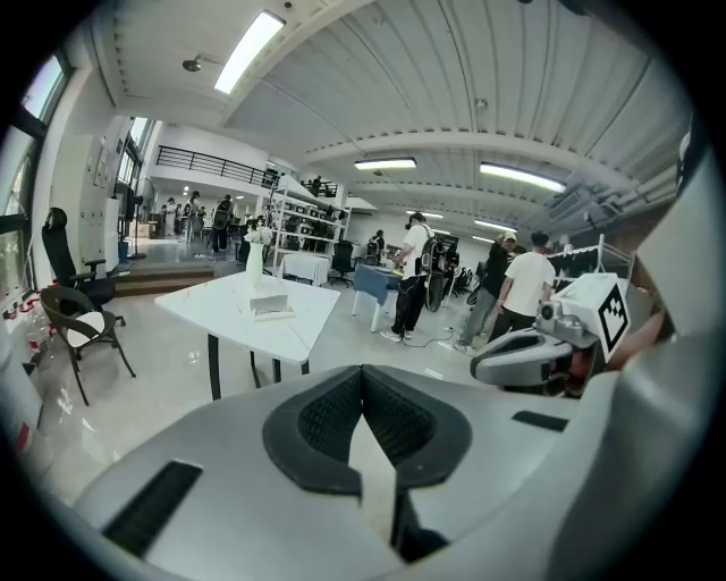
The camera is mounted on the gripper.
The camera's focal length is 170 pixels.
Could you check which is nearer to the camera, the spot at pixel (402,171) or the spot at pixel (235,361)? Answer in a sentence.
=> The closer one is the spot at pixel (235,361).
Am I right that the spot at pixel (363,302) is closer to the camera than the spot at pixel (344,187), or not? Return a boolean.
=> True
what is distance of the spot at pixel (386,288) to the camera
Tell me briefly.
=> Around 6.7 feet.
